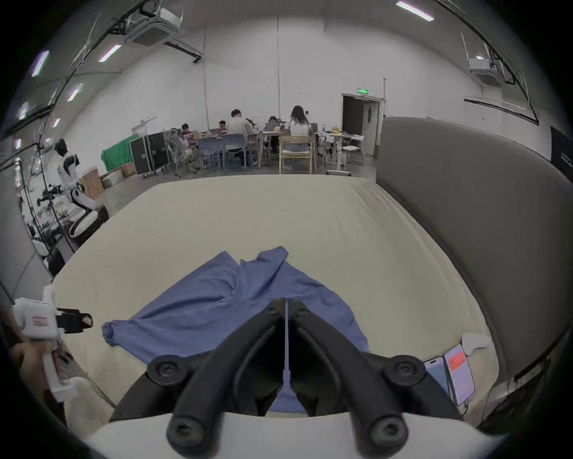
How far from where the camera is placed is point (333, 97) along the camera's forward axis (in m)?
4.29

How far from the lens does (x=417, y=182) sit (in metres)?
0.68

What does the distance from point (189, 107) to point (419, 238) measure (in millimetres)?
7101

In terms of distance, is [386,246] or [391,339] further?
[386,246]

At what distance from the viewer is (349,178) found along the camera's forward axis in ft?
3.95

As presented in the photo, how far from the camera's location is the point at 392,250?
0.53m

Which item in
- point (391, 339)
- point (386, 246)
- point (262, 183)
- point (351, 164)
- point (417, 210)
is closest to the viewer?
point (391, 339)

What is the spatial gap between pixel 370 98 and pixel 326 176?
5.60 meters

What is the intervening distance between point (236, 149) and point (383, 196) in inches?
107.08

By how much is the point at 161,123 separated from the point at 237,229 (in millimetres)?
7434

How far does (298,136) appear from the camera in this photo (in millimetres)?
2375

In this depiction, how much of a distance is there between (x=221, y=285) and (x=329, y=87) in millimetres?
6195

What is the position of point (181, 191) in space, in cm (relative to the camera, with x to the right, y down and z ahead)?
(-78.1, -28.8, 108.7)

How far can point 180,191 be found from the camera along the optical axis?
1.09 metres

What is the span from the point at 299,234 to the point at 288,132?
2.57 metres

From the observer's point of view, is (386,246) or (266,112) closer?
(386,246)

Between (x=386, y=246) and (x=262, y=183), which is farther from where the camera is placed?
(x=262, y=183)

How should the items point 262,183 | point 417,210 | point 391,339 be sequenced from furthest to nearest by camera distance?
point 262,183 → point 417,210 → point 391,339

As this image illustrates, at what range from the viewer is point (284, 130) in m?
2.62

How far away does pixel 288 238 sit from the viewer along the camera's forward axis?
0.60m

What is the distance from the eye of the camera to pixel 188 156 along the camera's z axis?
3.22 metres

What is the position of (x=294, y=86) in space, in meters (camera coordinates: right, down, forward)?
(0.261, -4.562, 4.137)

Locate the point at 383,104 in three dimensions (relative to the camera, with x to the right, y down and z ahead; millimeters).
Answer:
(3376, -4367, 4194)
